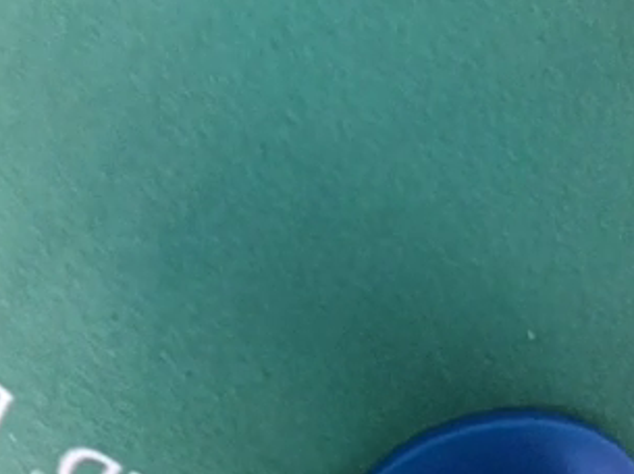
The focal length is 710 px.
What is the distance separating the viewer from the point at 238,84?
0.082 metres

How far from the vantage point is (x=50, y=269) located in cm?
8.8

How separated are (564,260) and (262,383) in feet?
0.139

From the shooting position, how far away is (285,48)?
8.0cm

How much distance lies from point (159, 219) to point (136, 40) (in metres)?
0.022

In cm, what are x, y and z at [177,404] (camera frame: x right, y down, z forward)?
(-1.9, 2.2, 9.3)

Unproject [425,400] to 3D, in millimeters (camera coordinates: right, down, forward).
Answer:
(14, 22, 92)

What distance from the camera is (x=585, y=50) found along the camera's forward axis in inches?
3.14

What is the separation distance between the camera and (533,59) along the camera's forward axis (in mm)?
80

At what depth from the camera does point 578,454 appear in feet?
0.301

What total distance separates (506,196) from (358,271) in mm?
21

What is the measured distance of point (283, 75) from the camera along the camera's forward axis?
0.267 ft

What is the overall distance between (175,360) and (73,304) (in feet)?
0.050

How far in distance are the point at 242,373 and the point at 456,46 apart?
4.9 cm

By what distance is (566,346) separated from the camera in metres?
0.090

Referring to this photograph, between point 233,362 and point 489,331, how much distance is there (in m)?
0.034

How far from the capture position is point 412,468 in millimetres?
93

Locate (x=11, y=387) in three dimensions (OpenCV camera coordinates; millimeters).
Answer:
(-44, 21, 93)
